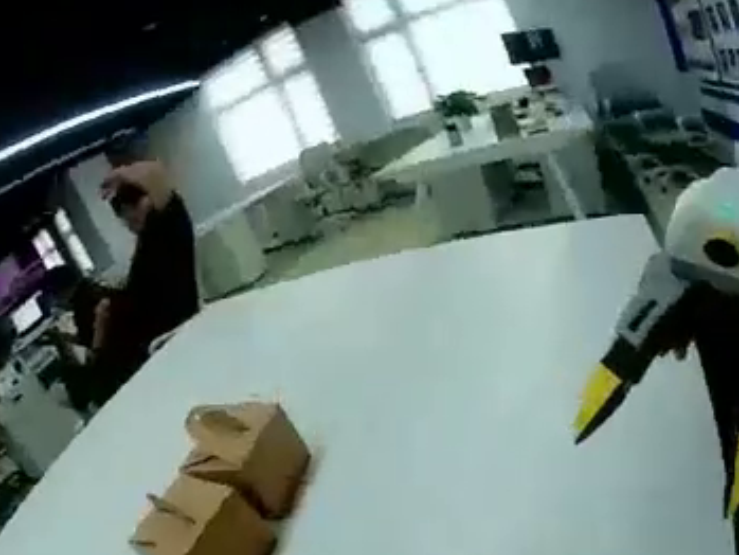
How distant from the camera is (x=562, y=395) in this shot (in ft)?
1.37

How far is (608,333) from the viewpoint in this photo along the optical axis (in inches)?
18.75

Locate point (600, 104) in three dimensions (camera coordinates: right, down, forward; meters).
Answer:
(2.012, -1.666, 3.439)

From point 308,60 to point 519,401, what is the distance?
5.07 m

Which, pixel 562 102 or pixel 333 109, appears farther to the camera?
pixel 333 109

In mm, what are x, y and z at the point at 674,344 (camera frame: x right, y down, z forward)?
(206, 32, 250)

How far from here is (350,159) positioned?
4988mm

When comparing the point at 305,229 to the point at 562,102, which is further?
the point at 305,229

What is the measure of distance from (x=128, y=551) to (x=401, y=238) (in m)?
3.47

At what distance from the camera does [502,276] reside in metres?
0.71

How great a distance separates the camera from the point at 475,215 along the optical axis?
10.850 feet

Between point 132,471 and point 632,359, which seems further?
point 132,471

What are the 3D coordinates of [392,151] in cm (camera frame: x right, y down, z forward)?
(25.4, -140.1, 479.9)

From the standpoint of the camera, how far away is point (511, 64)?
3713 millimetres

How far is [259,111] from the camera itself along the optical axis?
16.741ft

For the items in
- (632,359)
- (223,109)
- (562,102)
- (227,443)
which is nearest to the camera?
(632,359)

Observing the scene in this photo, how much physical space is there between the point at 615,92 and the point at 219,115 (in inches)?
175.67

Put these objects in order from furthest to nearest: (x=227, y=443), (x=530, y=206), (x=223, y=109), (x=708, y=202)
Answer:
(x=223, y=109) > (x=530, y=206) > (x=227, y=443) > (x=708, y=202)

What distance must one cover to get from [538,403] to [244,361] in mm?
564

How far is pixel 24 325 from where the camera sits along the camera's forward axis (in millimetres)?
2479

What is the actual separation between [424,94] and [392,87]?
0.35 metres

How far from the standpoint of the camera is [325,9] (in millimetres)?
4356

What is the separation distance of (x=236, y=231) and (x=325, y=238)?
39.87 inches
